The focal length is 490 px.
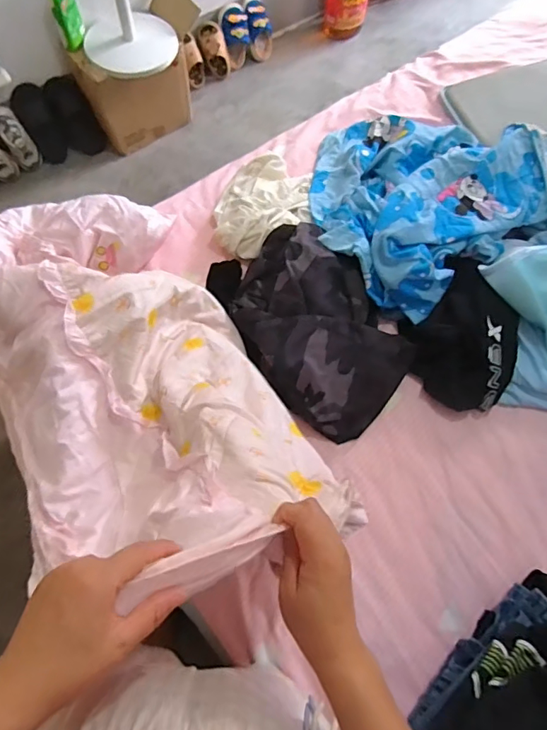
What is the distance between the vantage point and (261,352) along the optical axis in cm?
84.8

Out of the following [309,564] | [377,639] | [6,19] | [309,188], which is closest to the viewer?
[309,564]

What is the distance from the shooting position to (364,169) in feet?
3.274

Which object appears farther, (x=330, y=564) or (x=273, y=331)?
(x=273, y=331)

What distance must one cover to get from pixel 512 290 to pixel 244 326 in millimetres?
487

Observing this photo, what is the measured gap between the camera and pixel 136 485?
0.695 meters

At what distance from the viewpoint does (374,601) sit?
76.5 centimetres

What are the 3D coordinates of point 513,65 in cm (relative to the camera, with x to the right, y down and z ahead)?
(60.2, -75.2, 117.8)

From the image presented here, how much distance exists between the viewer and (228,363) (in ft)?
2.568

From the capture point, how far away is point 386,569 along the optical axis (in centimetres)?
78.0

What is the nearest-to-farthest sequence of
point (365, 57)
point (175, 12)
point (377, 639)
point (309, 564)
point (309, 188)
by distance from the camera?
1. point (309, 564)
2. point (377, 639)
3. point (309, 188)
4. point (175, 12)
5. point (365, 57)

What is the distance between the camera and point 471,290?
867 mm

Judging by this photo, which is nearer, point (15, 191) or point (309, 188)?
point (309, 188)

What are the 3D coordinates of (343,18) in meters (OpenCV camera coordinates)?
(0.296, -1.477, 2.006)

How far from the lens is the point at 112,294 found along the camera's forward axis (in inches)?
29.96

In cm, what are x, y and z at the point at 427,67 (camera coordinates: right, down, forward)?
(40.0, -77.4, 122.6)

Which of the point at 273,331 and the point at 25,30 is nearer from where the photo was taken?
the point at 273,331

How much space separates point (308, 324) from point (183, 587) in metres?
0.538

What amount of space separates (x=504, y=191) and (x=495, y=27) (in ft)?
2.431

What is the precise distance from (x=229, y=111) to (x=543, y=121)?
1199mm

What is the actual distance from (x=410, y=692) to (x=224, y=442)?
1.567ft

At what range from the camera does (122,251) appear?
89.3cm

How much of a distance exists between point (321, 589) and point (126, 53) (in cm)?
174.3
